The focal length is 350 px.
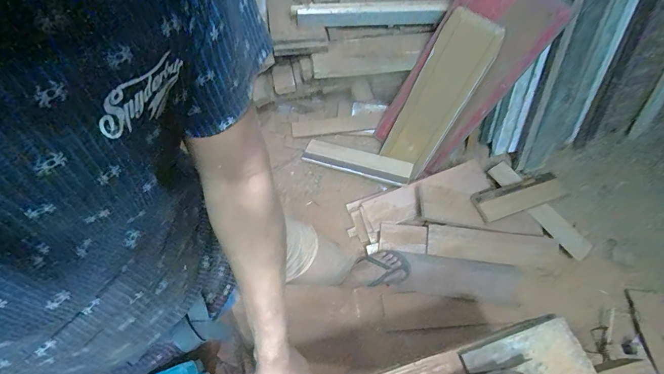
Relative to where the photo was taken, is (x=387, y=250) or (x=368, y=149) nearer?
(x=387, y=250)

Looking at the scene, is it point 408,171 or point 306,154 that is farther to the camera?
point 306,154

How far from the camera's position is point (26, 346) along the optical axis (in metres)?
0.236

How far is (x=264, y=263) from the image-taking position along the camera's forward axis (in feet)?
1.360

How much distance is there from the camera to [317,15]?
47.54 inches

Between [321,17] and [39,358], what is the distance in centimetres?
121.0

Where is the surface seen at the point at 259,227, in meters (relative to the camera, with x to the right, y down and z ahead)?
(-0.084, 0.046, 0.400)

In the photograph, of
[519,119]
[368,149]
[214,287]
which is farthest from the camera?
[368,149]

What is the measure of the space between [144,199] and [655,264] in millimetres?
1608

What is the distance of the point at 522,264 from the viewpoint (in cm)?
117.4

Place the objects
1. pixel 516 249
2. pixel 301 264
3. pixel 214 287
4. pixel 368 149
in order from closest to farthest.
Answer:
pixel 214 287 → pixel 301 264 → pixel 516 249 → pixel 368 149

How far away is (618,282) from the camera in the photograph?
1225mm

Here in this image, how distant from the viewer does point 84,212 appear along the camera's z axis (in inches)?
8.92

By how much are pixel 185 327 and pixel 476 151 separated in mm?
1352

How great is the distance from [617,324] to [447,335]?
55.4cm

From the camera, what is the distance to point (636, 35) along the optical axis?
3.204 ft

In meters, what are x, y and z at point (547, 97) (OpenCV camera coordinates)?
(0.763, -0.316, 1.226)

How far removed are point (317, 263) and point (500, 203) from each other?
0.827m

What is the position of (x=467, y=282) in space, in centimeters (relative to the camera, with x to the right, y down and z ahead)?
(46.0, 32.4, 117.8)

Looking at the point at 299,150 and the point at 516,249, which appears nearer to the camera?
the point at 516,249

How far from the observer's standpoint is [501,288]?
113.7cm

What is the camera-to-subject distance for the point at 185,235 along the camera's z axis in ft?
1.201

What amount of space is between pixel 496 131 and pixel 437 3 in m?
0.548
